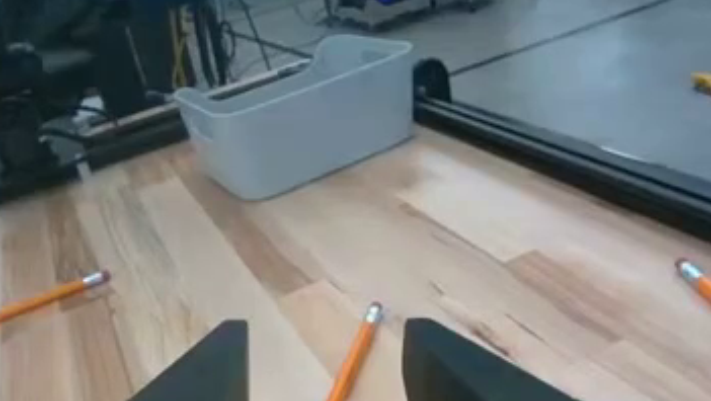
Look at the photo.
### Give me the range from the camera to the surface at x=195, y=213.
Along the camera's viewing axis, the surface at x=195, y=213 is 552 mm out.

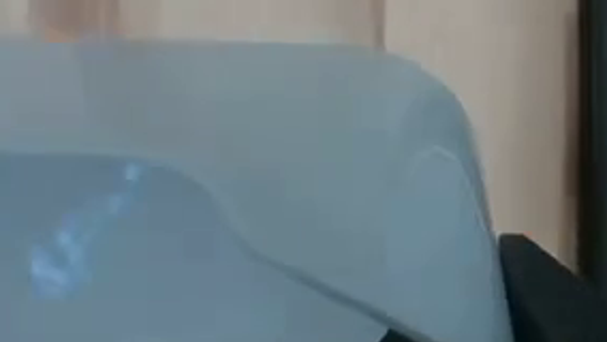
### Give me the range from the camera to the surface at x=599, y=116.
Along the camera's viewing axis, the surface at x=599, y=116 is 293 mm out.

